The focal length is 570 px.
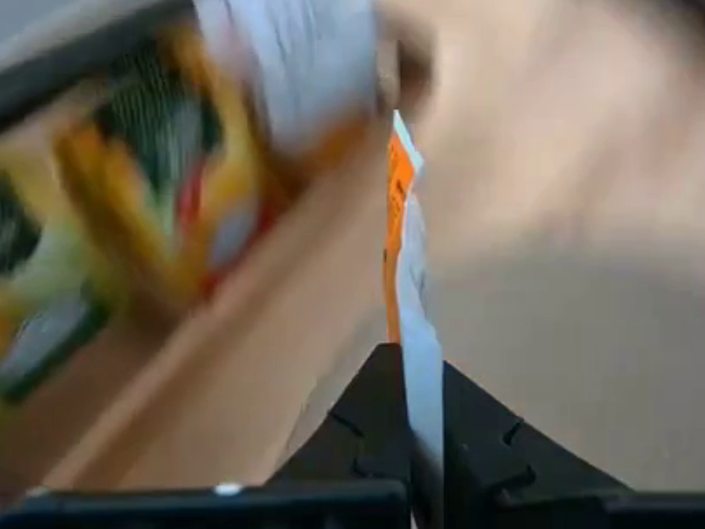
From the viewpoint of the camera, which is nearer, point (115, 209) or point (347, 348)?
point (115, 209)

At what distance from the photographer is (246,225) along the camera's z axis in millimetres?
238

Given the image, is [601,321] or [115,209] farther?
[601,321]

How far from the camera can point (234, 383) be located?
9.18 inches

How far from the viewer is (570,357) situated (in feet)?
0.903

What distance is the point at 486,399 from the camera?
8.2 centimetres

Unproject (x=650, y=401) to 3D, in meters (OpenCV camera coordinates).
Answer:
(0.148, 0.068, 0.274)

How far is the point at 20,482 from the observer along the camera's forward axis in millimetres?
194

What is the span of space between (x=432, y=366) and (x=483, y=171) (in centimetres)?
24.6

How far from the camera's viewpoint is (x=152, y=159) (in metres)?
0.197

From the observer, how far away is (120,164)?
0.618 feet

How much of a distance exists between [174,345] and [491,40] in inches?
11.02

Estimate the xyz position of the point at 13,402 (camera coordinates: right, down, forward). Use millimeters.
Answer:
(-119, 48, 197)

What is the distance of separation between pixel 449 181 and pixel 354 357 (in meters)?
0.116

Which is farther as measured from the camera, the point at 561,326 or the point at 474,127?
the point at 474,127

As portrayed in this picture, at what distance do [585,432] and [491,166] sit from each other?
0.493ft

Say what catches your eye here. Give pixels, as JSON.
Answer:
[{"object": "white-orange packet", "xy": [402, 287]}]

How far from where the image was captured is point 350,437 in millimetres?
70
